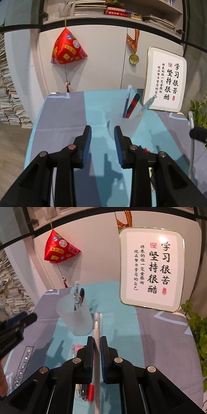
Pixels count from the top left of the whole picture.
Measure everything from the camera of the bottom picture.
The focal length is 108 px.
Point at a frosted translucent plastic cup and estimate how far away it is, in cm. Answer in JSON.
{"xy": [78, 318], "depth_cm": 23.8}
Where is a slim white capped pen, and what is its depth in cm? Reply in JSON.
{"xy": [97, 349], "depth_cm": 11.3}
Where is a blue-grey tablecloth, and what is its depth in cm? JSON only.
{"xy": [120, 304], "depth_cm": 33.8}
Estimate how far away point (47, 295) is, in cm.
49.3
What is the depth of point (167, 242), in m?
0.20
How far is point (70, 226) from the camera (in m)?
0.44
